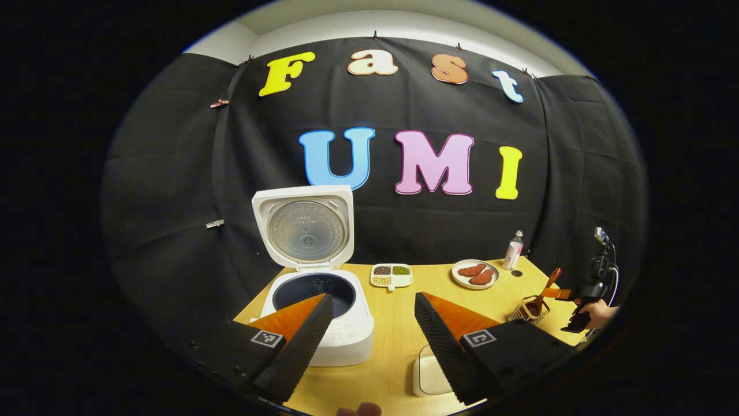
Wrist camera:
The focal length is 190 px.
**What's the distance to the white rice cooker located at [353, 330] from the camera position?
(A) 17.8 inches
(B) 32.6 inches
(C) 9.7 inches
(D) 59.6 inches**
(C) 9.7 inches

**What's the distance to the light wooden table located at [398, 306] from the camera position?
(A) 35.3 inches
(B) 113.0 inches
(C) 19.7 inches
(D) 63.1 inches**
(C) 19.7 inches

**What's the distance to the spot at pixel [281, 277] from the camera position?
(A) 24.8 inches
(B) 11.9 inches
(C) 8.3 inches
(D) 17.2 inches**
(D) 17.2 inches

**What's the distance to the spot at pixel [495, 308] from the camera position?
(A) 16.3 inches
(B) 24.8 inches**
(A) 16.3 inches

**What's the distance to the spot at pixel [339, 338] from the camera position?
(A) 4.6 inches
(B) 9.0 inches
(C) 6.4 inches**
(B) 9.0 inches

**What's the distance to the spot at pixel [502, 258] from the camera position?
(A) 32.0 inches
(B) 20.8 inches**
(A) 32.0 inches

